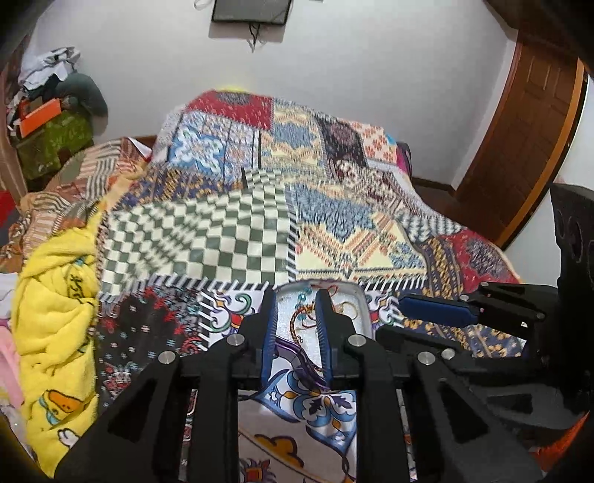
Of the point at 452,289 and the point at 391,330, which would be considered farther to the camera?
the point at 452,289

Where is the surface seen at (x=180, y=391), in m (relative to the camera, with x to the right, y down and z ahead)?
(-0.040, 0.051, 0.057)

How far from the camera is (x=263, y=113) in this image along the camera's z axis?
0.581m

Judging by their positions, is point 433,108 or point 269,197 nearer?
point 269,197

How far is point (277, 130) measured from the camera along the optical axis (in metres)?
0.572

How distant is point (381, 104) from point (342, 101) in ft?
0.948

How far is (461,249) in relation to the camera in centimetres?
32.0

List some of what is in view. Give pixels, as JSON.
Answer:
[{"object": "yellow blanket", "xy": [55, 316]}, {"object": "beaded strand", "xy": [297, 320]}]

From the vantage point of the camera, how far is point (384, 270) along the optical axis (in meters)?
0.246

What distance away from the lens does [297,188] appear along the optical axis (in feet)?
1.028

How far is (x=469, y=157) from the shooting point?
1.605 m

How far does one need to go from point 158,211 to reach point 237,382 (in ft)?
0.882

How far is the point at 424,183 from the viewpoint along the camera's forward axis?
1.859m

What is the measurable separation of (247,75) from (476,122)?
193.8 centimetres

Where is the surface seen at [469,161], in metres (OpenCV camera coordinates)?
(1.635, -0.749, 1.628)

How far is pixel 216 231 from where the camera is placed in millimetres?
218

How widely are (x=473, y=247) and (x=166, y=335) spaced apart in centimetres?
46.6

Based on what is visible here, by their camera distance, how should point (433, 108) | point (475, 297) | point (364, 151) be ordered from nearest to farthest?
1. point (475, 297)
2. point (364, 151)
3. point (433, 108)
